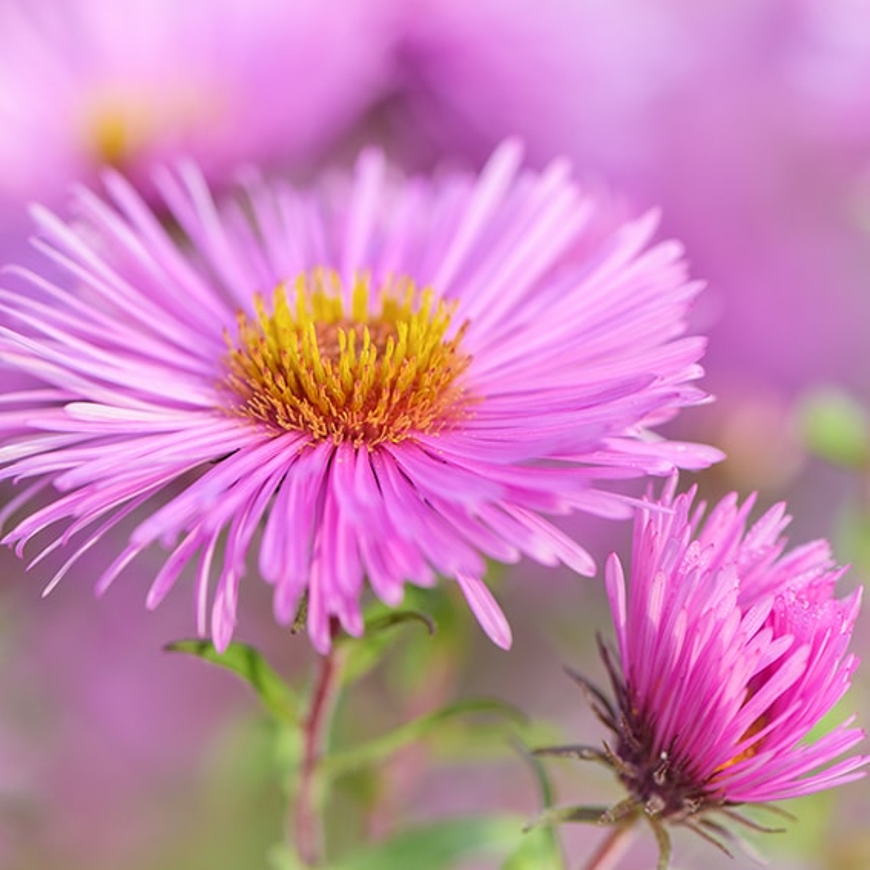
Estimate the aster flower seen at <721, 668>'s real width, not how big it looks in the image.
approximately 1.6 centimetres
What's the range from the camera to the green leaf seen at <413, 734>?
approximately 11.1 centimetres
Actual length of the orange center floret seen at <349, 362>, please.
approximately 1.4 centimetres
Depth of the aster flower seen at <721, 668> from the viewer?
approximately 9.2 centimetres
